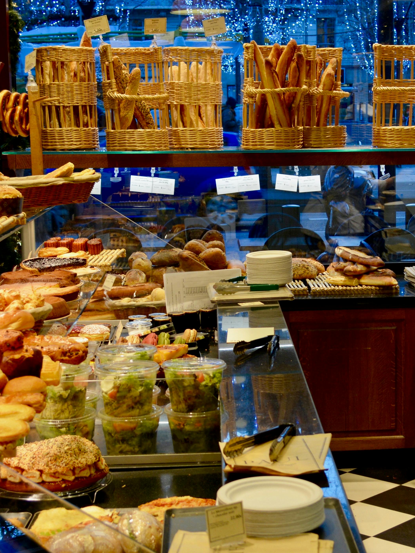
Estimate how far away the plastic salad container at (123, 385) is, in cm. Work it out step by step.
Endpoints: (95, 370), (158, 370)
True size ≈ 18.1 cm
Apparent size = 158 - 95 = 63 px
Focal length ≈ 760 px
Distance from the camera = focal length * true size / apparent size = 760 * 18.1 / 63 = 218.3 cm
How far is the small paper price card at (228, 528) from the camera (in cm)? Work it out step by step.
Endpoints: (224, 504), (229, 549)
True size ≈ 8.0 cm
Apparent size = sqrt((229 - 224)^2 + (549 - 504)^2) = 45 px
Distance from the camera = focal length * true size / apparent size = 760 * 8.0 / 45 = 135.1 cm
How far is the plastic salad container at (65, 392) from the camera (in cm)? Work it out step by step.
Endpoints: (64, 363), (64, 419)
True size ≈ 15.3 cm
Apparent size = 419 - 363 = 56 px
Distance from the camera = focal length * true size / apparent size = 760 * 15.3 / 56 = 207.6 cm
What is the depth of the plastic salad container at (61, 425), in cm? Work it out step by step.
Endpoints: (33, 422), (94, 424)
True size ≈ 16.5 cm
Apparent size = sqrt((94 - 33)^2 + (424 - 422)^2) = 61 px
Distance from the camera = focal length * true size / apparent size = 760 * 16.5 / 61 = 205.6 cm
